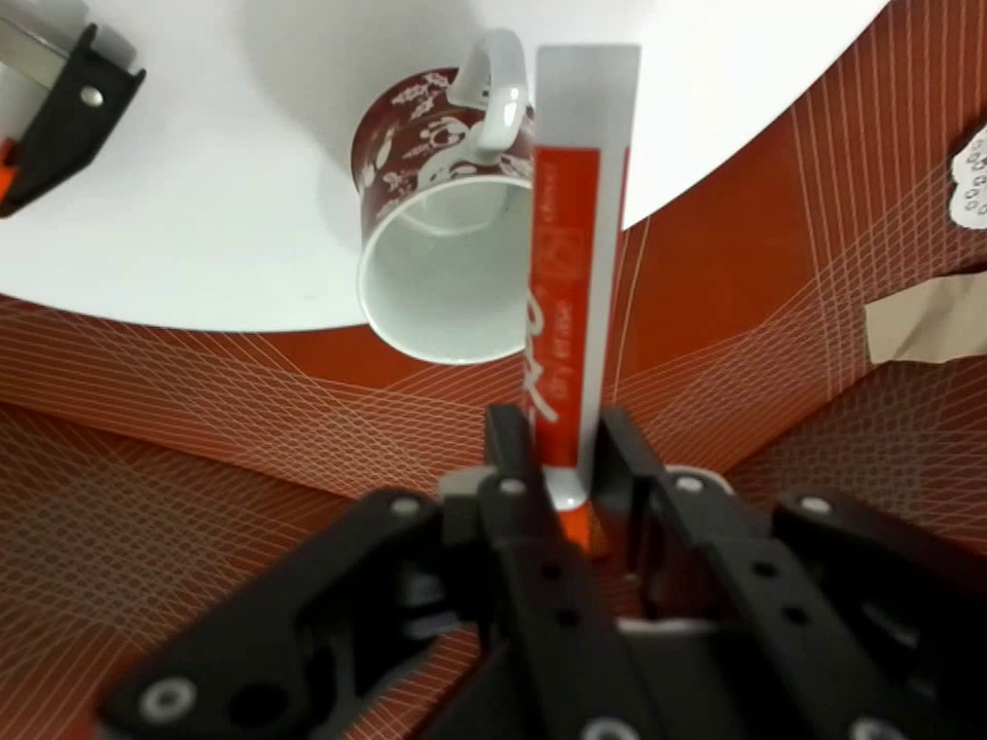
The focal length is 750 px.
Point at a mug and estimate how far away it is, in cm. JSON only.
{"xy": [445, 132], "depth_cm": 28.4}
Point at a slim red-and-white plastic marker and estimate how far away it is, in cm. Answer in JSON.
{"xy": [587, 75], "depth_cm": 11.6}
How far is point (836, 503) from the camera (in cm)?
11.8
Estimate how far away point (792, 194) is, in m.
0.746
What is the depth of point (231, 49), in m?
0.311
